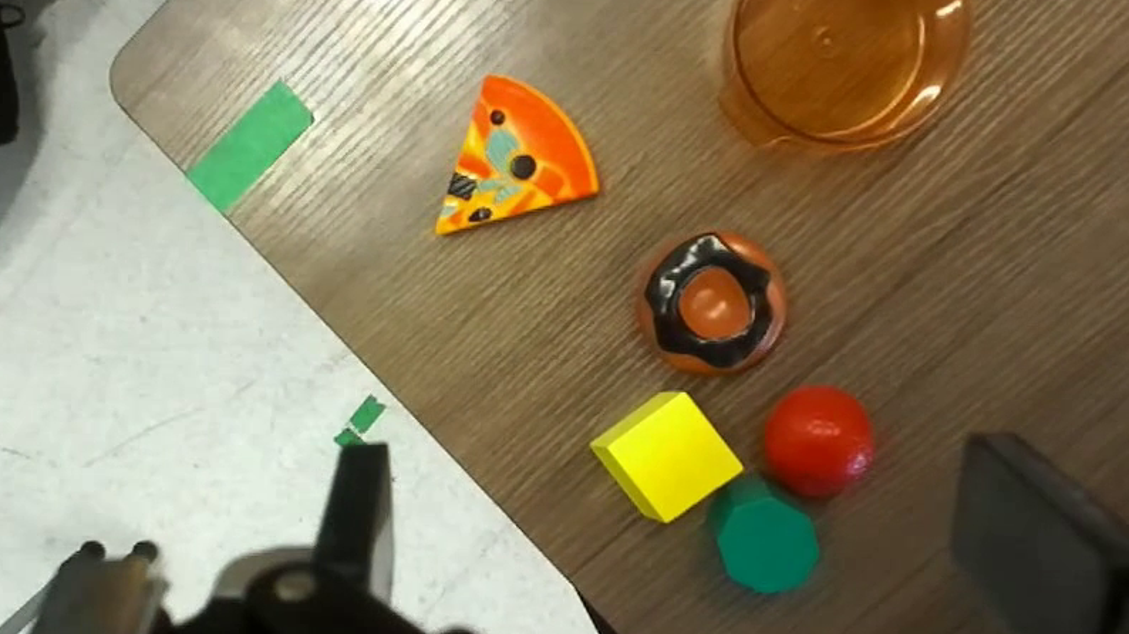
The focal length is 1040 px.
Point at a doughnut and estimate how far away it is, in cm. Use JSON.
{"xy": [711, 307], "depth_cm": 41.5}
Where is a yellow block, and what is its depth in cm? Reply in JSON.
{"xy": [667, 457], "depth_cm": 42.3}
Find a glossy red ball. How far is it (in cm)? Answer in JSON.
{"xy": [819, 442], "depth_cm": 40.8}
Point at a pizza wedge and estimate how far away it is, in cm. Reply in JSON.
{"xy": [522, 159], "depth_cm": 42.2}
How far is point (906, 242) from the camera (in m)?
0.43
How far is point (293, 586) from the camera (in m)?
0.11
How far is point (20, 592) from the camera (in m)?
1.26
